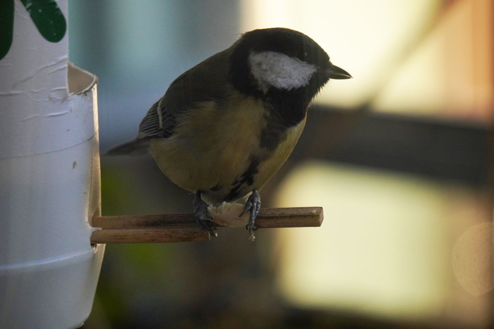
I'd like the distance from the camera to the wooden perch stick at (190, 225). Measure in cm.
34.9 centimeters.

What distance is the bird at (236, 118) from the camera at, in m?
0.362 meters.

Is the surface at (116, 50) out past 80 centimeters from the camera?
No.

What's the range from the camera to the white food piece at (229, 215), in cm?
35.4 centimeters.

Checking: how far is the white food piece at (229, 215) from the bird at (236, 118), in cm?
4.1 centimeters.

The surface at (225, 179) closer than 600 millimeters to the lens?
Yes.

